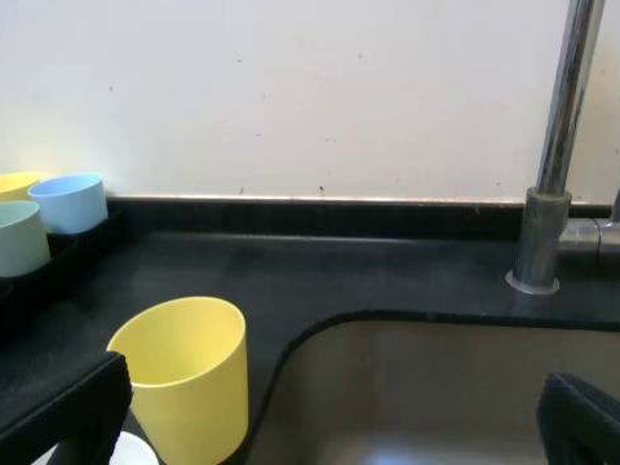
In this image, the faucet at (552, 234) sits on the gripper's right.
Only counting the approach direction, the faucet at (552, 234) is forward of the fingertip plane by 26.8 cm.
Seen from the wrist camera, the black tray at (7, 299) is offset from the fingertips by 28.9 cm left.
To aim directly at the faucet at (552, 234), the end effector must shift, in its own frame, down.
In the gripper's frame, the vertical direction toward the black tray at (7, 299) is down.
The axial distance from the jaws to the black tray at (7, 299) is 22.1 cm.
